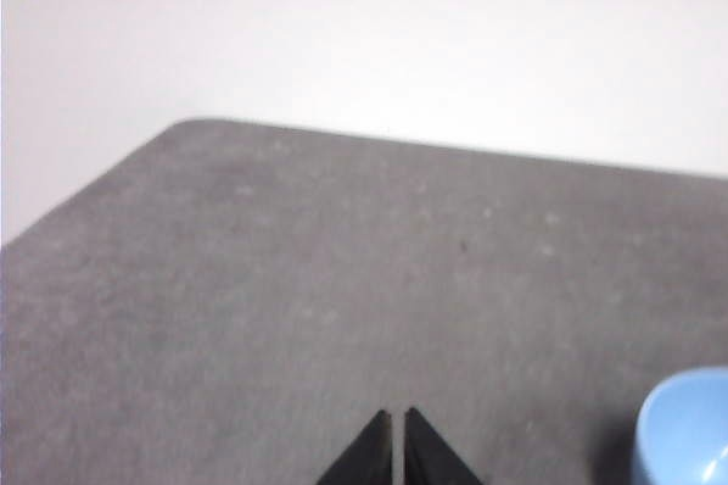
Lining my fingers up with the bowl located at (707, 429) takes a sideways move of 15.6 cm to the right.
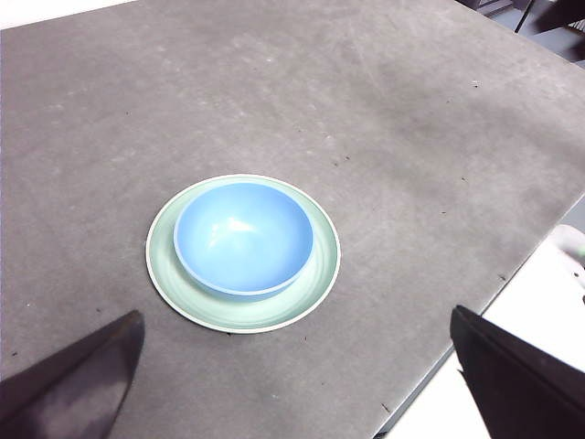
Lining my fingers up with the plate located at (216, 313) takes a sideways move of 8.3 cm to the left.
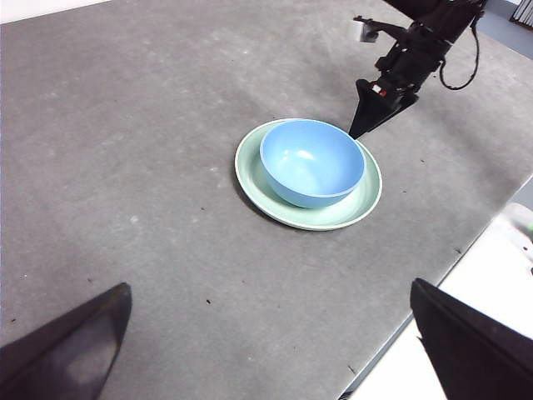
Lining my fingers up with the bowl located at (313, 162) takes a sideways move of 5.6 cm to the right.
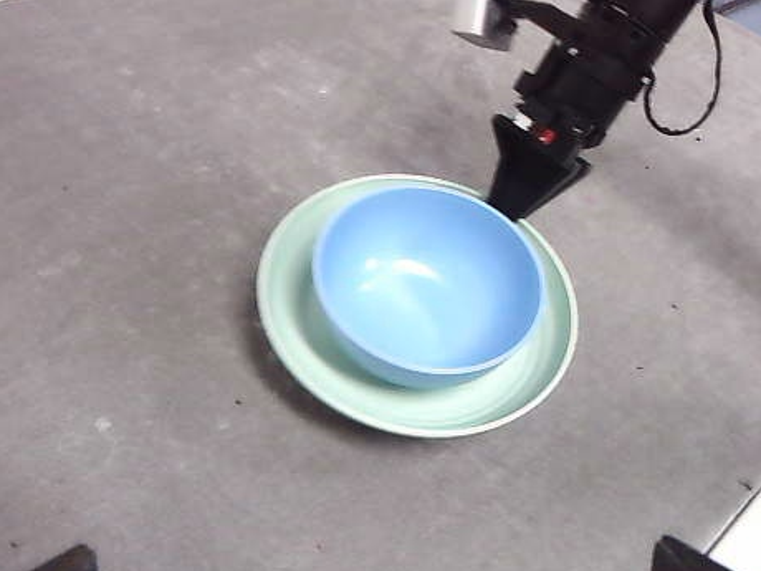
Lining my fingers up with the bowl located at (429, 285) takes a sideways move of 3.5 cm to the right.
